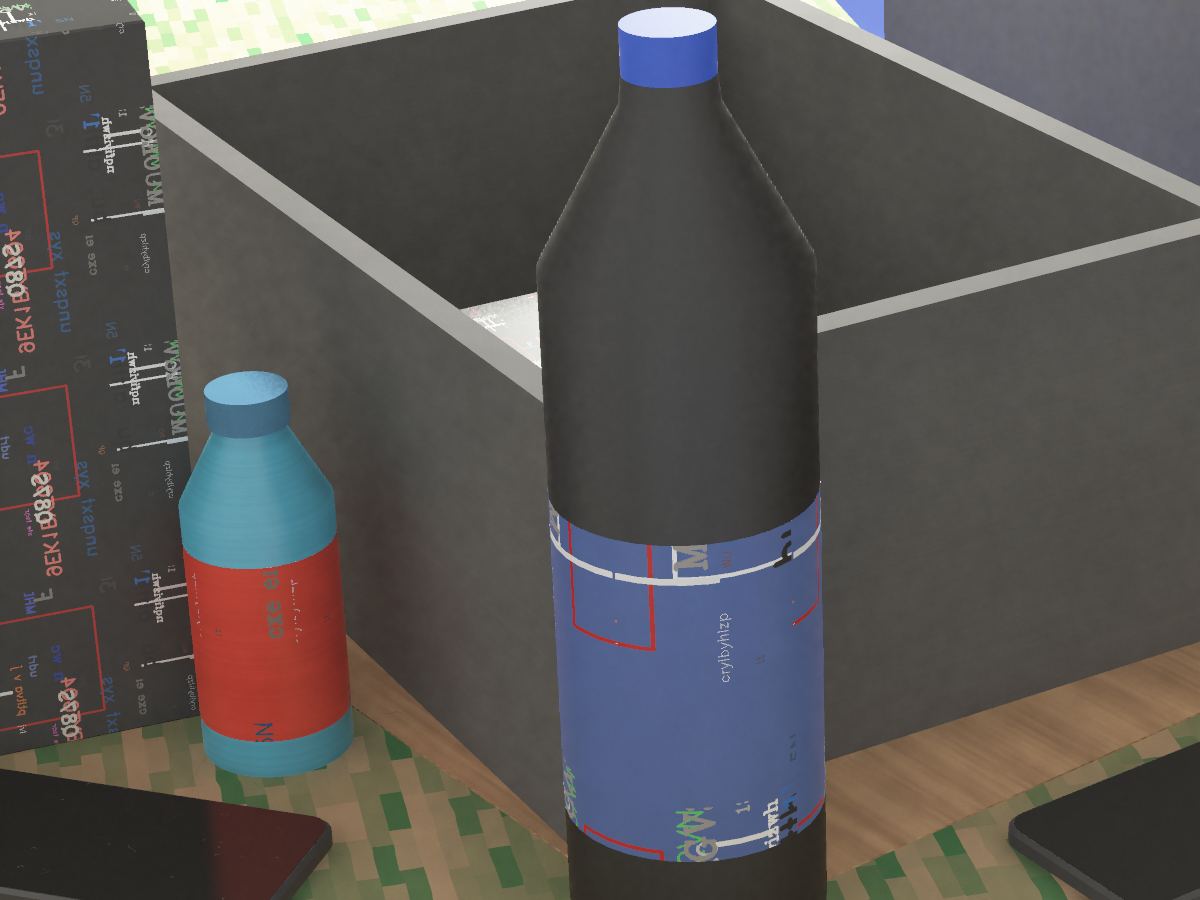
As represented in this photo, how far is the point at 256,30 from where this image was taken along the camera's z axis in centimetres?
207.1

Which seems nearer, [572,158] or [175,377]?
[175,377]

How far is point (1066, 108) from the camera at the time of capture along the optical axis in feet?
8.043

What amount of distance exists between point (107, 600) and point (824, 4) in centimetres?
92.7

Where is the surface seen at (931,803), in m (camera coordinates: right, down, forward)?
(0.118, 0.126, 1.212)

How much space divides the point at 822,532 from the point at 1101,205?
207 millimetres

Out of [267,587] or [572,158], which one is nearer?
[267,587]

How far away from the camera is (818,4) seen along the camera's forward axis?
2070 mm

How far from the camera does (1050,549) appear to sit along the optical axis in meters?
1.258

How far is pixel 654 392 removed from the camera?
40.89 inches

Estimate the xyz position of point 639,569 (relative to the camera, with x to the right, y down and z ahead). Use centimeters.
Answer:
(1.2, 3.7, 106.6)

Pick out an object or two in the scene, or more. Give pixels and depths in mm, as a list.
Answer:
- bottle (684,497): 1053 mm

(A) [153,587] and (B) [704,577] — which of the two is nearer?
(B) [704,577]

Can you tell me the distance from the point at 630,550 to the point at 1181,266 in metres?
0.285

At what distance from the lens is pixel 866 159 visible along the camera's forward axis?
1.471m

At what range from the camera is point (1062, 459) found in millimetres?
1245

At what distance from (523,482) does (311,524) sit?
0.327 ft

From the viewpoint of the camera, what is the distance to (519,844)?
3.938 feet
